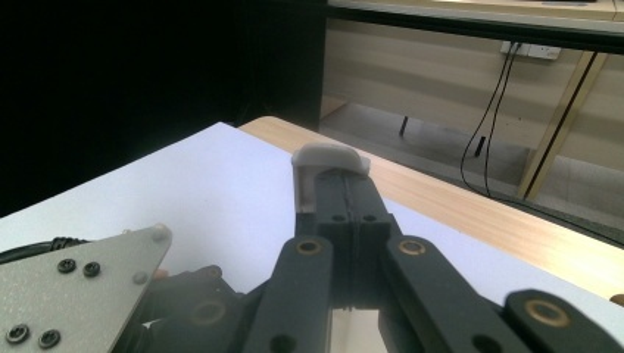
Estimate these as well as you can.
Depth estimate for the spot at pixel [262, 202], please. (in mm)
approx. 365mm

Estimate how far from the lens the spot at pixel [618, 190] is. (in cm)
approx. 143.3cm

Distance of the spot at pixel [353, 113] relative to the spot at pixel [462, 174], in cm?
approx. 83.7cm

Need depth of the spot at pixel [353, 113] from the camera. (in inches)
approx. 83.8in

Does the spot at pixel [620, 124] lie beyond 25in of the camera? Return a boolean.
true

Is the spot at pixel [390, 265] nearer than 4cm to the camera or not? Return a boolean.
false

